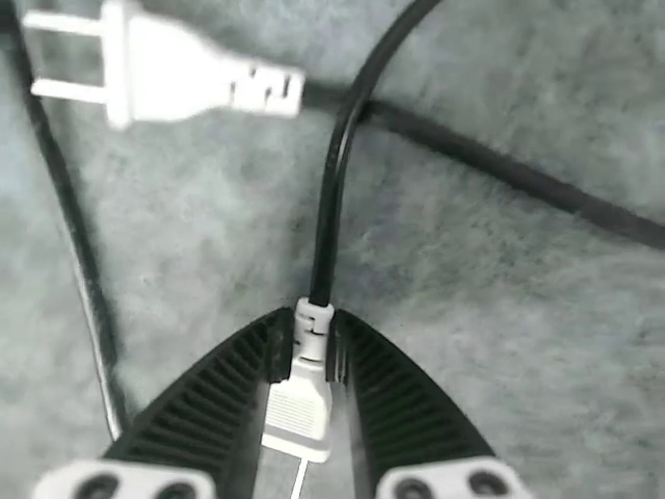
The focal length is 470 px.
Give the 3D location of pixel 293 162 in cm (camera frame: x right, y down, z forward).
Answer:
(-1.2, -2.0, 11.0)

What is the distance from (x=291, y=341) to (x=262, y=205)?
34 mm

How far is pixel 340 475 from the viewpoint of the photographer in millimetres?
144

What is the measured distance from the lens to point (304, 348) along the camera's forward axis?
119 mm

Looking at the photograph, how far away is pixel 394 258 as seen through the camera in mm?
118

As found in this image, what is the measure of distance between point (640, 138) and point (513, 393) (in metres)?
0.073

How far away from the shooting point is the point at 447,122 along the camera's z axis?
0.348ft

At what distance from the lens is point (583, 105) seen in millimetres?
104

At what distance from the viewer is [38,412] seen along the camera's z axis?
0.138 meters

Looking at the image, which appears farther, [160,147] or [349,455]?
[349,455]

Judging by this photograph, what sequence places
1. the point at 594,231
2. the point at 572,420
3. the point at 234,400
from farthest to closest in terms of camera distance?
1. the point at 572,420
2. the point at 594,231
3. the point at 234,400

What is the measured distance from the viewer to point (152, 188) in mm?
113

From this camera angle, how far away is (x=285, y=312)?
119mm

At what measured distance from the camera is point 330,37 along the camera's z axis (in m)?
0.100

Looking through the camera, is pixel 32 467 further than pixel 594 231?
Yes

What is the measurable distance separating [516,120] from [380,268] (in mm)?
47

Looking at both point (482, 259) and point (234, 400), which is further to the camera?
point (482, 259)

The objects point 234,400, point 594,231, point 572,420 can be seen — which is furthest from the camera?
point 572,420

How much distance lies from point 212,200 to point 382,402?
6.1 centimetres

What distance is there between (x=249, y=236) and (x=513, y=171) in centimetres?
6.5

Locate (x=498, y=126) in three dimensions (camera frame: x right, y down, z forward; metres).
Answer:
(0.035, -0.028, 0.106)

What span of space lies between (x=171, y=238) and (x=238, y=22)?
5.3 centimetres

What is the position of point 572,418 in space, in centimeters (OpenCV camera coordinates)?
(6.6, 4.8, 13.5)
